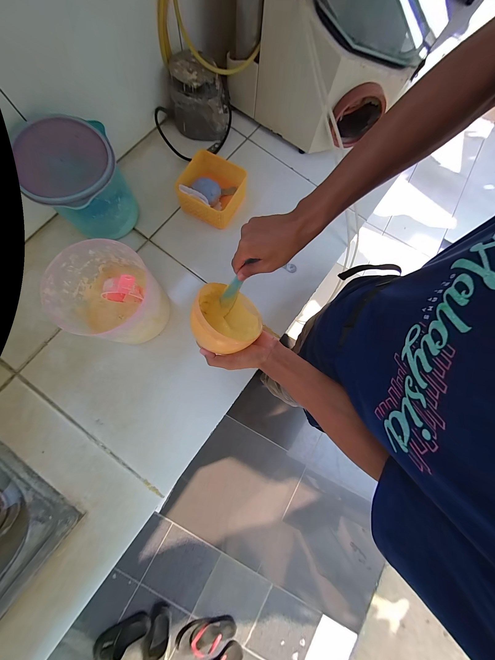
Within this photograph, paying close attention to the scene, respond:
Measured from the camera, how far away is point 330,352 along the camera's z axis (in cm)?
38.1

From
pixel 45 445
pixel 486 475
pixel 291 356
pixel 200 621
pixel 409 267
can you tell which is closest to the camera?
pixel 486 475

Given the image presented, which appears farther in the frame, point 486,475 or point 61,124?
point 61,124

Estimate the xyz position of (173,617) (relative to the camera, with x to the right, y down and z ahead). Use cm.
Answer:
(-35.6, 137.6, 104.4)

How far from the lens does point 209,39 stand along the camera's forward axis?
0.744m

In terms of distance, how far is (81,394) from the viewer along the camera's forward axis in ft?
1.484

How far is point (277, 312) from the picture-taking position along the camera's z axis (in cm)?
52.8

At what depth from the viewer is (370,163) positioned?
0.248 meters

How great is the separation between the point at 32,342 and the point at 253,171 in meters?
0.670

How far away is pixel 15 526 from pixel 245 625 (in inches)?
50.72

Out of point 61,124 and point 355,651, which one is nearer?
point 61,124

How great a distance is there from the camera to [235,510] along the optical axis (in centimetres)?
118.5

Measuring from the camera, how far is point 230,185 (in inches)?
21.97

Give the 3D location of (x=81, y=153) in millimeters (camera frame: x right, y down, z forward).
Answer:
(-286, -305, 376)

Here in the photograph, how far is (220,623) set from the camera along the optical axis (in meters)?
1.073

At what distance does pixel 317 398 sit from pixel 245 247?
0.250 m

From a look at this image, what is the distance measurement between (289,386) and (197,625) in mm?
1568

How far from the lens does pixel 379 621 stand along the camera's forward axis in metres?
1.133

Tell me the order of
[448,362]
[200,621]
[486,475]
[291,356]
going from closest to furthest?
[486,475], [448,362], [291,356], [200,621]

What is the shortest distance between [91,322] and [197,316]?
283 millimetres

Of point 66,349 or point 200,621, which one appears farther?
point 200,621

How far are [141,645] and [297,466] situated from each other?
3.434ft

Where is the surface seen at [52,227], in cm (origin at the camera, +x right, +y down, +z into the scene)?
(-46.7, -24.7, 52.3)
